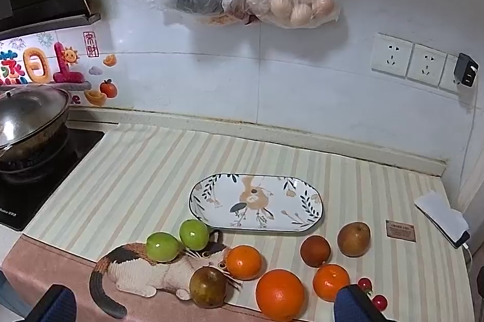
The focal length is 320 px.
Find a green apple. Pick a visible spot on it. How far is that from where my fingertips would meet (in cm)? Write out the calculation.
Where the fingertips would meet: pixel (202, 276), depth ≈ 13.1 cm
Green apple: pixel (194, 231), depth ≈ 57.7 cm
Forward = object depth − fingertip depth = 57.7 − 13.1 = 44.6 cm
Right of the fingertips ≈ -1.6 cm
Down from the fingertips ≈ 3.5 cm
Distance = √(forward² + right² + down²) = √(44.6² + (-1.6)² + 3.5²) = 44.8 cm
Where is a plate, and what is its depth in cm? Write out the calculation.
Pixel: (228, 201)
Opposite edges: (189, 198), (323, 207)
Apparent size = √((323 − 189)² + (207 − 198)²) = 134 px
Physical size ≈ 28.4 cm
Depth = focal length × physical size / apparent size = 320 × 28.4 / 134 = 67.8 cm
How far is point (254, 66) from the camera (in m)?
0.714
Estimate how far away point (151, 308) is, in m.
0.513
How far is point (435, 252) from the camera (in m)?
0.543
